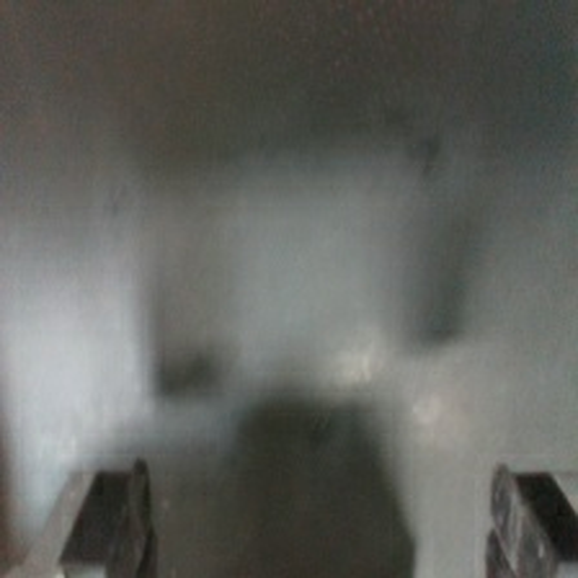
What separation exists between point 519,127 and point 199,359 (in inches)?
3.08

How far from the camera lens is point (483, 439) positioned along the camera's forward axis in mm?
108

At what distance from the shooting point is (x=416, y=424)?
105mm

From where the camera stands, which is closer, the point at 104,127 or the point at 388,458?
the point at 104,127

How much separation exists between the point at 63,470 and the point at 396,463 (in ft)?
0.27

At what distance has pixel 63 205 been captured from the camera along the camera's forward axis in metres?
0.09

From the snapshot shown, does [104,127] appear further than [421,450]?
No

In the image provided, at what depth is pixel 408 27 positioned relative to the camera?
84 mm

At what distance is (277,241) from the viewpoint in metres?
0.09

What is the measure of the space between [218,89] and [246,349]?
3.4cm

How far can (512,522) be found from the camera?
0.252 ft

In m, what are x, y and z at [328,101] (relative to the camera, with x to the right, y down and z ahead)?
(0.008, -0.022, 0.086)

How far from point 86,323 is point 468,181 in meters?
0.09

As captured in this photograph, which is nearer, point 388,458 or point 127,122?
point 127,122

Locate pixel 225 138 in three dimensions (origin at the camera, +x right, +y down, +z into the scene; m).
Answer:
(-0.014, -0.017, 0.086)

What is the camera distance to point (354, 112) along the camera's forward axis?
8.7 centimetres

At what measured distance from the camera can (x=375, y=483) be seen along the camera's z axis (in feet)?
0.35

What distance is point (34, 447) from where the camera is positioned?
9.8 cm

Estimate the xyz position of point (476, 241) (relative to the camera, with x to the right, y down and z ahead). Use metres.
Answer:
(0.043, -0.006, 0.096)

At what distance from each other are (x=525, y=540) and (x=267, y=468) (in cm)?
5.7
